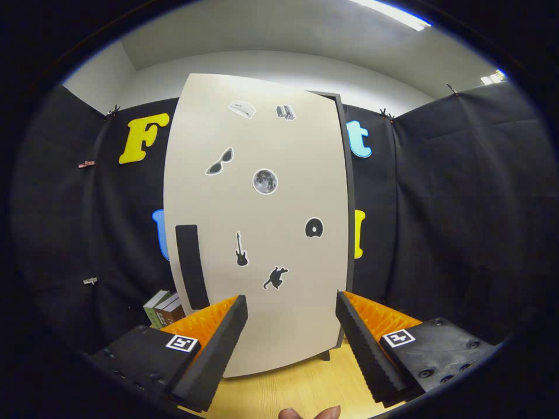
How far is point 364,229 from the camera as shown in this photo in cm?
97.2

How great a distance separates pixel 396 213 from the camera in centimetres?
100.3

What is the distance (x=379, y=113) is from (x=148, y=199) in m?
1.464

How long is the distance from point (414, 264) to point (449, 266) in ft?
0.793

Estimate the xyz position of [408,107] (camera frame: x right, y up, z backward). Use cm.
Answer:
(100.2, 95.8, -104.3)

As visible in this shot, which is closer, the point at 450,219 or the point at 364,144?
the point at 450,219

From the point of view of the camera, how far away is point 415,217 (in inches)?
35.63

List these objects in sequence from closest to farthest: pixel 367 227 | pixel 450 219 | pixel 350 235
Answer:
pixel 350 235, pixel 450 219, pixel 367 227

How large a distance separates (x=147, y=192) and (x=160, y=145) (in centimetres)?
25.3

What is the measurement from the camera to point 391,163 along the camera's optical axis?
3.295 feet

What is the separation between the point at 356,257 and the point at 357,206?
0.322 m

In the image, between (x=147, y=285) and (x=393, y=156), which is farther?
(x=393, y=156)

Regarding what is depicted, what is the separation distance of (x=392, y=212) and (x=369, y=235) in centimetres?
22.9

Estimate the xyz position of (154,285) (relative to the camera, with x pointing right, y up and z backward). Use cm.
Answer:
(-59.5, -39.5, -68.3)

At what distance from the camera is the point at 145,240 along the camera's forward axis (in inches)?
27.26

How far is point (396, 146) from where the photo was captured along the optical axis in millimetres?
1013

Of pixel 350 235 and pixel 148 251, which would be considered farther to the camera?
pixel 148 251

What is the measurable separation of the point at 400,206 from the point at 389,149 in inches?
16.64

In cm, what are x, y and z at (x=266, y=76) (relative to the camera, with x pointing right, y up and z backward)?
(-9.6, 94.1, -89.6)

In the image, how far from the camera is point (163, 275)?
27.71 inches

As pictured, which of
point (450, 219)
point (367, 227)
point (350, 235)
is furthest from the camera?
point (367, 227)

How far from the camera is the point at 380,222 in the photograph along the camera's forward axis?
986 mm

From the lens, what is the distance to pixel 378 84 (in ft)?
3.358
